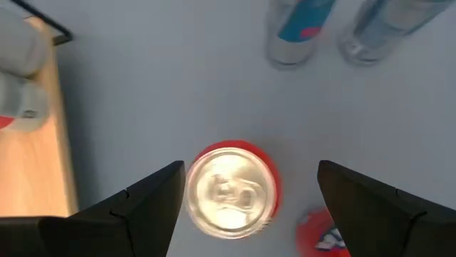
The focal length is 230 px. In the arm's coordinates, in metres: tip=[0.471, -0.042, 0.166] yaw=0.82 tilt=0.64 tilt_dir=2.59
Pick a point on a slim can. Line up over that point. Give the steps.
Slim can: pixel (233, 193)
Spot straight below the gripper: (254, 175)
Offset right in the picture: about -0.012 m
Offset up in the picture: about -0.010 m
Picture right, in the arm's axes = (cos(yaw), sin(yaw)) = (cos(0.82), sin(0.82)) = (0.682, 0.731)
Picture up, in the arm's axes = (-sin(yaw), cos(yaw)) = (-0.731, 0.682)
Move = offset right * picture right + offset up * picture up = -0.012 * (0.682, 0.731) + (-0.010) * (-0.731, 0.682) = (-0.001, -0.016) m
Target = tip + move = (0.471, -0.042) + (-0.001, -0.016) = (0.470, -0.058) m
Length of the move = sqrt((-0.001)^2 + (-0.016)^2) = 0.016 m
Already lined up (within 0.02 m)? 0.016 < 0.02, so yes
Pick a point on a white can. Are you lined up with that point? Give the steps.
White can: pixel (23, 42)
Spot straight below the gripper: (254, 175)
Offset right in the picture: about -0.225 m
Offset up in the picture: about 0.134 m
Picture right, in the arm's axes = (cos(yaw), sin(yaw)) = (cos(0.82), sin(0.82)) = (0.682, 0.731)
Picture up, in the arm's axes = (-sin(yaw), cos(yaw)) = (-0.731, 0.682)
Move = offset right * picture right + offset up * picture up = -0.225 * (0.682, 0.731) + 0.134 * (-0.731, 0.682) = (-0.251, -0.073) m
Target = tip + move = (0.471, -0.042) + (-0.251, -0.073) = (0.220, -0.115) m
Length of the move = sqrt((-0.251)^2 + (-0.073)^2) = 0.261 m
Lined up (within 0.02 m)? 0.261 >= 0.02, so no
